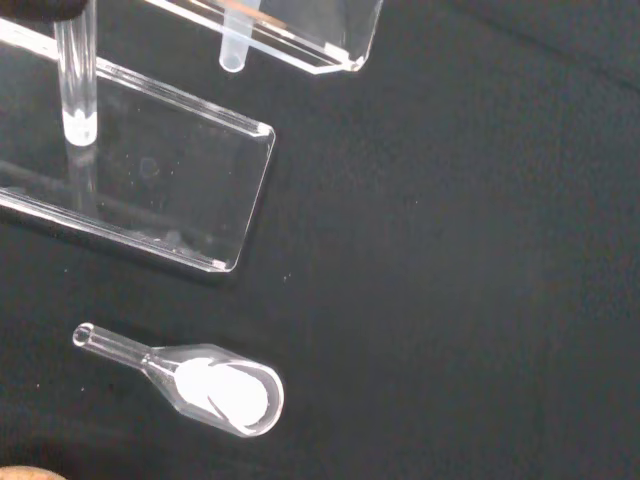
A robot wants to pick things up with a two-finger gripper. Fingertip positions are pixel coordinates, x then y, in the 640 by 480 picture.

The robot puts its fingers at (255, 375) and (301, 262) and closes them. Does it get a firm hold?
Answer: No

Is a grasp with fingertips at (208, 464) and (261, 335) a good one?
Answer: Yes

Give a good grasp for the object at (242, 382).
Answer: [[216, 478], [249, 318]]

